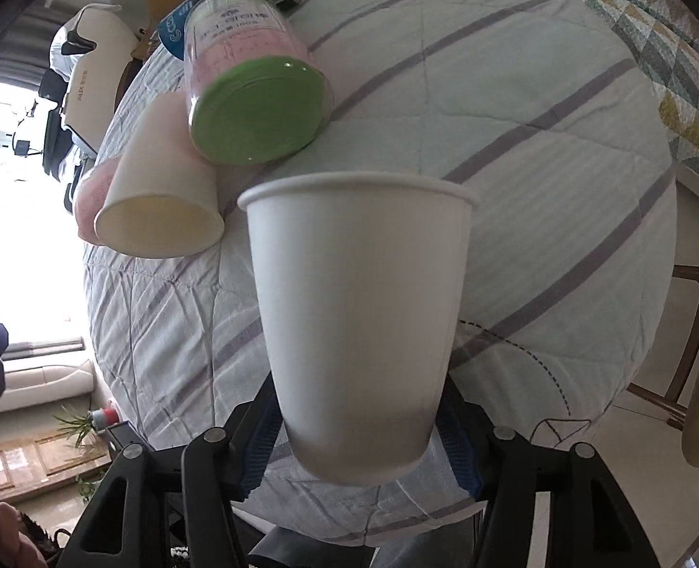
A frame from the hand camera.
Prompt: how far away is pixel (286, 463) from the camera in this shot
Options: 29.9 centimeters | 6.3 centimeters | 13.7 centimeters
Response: 13.7 centimeters

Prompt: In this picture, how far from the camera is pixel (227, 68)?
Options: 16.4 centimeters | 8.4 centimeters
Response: 8.4 centimeters

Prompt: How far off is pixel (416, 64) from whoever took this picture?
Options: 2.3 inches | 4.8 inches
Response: 4.8 inches

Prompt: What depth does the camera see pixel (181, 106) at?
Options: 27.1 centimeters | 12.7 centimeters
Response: 12.7 centimeters

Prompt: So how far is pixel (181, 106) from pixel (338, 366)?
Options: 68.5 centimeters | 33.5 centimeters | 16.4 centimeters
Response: 16.4 centimeters

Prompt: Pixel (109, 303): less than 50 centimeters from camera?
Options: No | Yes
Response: Yes

